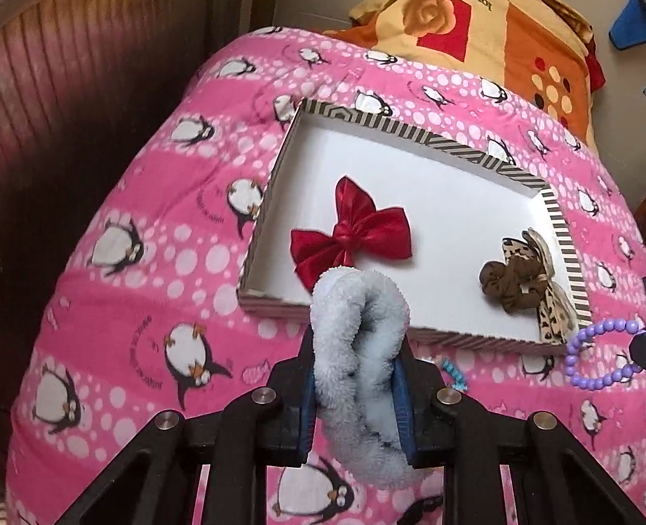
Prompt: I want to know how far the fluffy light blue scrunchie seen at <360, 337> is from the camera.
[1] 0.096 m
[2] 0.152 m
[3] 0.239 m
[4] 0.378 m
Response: [1]

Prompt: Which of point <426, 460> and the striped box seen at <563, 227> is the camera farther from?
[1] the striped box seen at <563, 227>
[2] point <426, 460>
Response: [1]

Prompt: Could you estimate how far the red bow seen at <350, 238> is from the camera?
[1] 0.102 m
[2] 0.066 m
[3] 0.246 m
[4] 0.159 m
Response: [3]

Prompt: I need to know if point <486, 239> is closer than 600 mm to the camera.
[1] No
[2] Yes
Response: [2]

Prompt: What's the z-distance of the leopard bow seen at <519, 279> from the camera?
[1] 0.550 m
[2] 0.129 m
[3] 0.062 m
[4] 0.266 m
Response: [4]

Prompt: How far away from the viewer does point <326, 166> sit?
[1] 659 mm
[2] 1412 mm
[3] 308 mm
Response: [3]

